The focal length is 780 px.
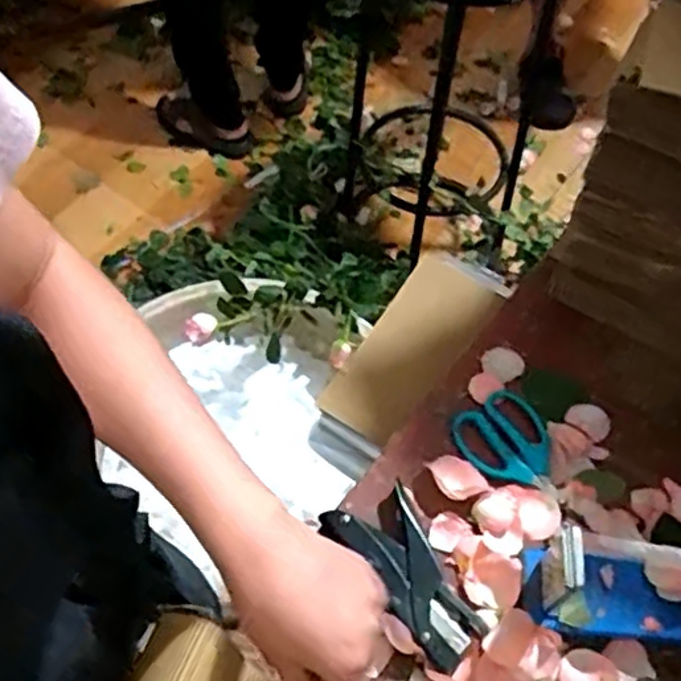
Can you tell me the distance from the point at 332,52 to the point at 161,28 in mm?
446

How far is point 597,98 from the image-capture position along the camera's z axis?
1984 millimetres

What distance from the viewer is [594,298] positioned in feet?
2.410

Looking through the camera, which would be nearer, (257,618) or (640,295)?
(257,618)

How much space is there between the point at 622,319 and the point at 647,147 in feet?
0.598

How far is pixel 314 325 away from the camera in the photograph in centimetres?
135.1

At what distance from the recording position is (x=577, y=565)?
51.7cm

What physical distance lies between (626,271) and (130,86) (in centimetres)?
174.3

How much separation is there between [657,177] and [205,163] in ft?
5.188

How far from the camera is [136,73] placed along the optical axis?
6.935 feet

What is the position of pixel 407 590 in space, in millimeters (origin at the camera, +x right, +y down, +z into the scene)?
(53, 195, 595)

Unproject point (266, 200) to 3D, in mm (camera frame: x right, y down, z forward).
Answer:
(-177, -335, 1922)

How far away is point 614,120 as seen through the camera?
0.601m

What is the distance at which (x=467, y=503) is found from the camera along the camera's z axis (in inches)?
25.32

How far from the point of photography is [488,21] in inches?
82.86

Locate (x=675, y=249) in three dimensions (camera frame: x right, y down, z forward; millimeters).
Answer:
(280, -75, 657)

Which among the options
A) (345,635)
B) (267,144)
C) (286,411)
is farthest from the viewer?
(267,144)

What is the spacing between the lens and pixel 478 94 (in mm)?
2207

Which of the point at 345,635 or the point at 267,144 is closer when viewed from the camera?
the point at 345,635

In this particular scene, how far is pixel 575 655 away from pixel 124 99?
6.299 feet

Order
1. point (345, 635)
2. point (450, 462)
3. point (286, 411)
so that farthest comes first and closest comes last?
point (286, 411), point (450, 462), point (345, 635)

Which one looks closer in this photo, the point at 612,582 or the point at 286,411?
the point at 612,582

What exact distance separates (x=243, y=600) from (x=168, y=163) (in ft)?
5.776
